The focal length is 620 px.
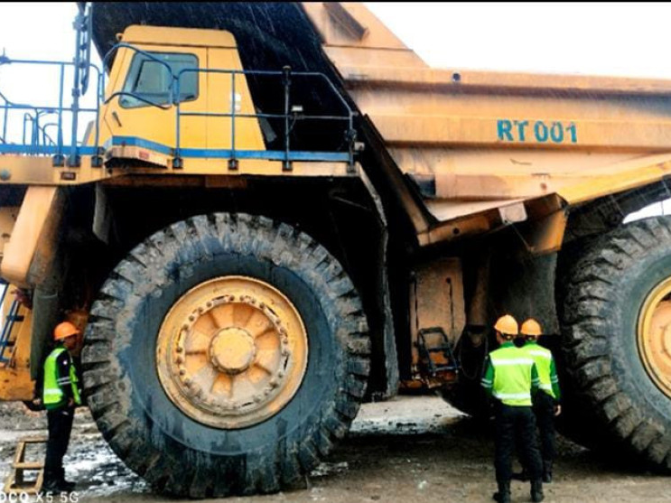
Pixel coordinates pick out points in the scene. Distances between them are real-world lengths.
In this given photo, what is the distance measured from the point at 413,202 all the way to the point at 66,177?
2.52m

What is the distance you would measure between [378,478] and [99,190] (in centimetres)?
302

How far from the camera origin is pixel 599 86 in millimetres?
5129

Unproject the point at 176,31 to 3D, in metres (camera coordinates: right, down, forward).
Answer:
(-1.30, -1.81, 5.06)

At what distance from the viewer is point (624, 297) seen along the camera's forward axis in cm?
479

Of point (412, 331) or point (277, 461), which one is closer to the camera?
point (277, 461)

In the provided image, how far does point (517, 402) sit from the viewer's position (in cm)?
440

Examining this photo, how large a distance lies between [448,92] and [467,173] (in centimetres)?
68

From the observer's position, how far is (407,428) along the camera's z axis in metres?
7.49

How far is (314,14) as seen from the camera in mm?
4591

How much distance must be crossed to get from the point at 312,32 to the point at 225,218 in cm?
161

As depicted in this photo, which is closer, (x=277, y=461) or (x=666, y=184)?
(x=277, y=461)

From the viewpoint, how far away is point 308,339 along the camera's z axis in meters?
4.38

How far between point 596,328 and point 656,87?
2166mm

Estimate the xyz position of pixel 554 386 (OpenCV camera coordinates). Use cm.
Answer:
(169, 104, 475)

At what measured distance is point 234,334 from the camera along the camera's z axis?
4.27 m

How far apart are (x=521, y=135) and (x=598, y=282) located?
132cm

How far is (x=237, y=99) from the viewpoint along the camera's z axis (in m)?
4.89

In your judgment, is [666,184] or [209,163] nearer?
[209,163]

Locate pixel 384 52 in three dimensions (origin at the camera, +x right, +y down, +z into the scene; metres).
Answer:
(0.38, -1.56, 4.83)

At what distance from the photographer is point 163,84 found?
16.0 ft
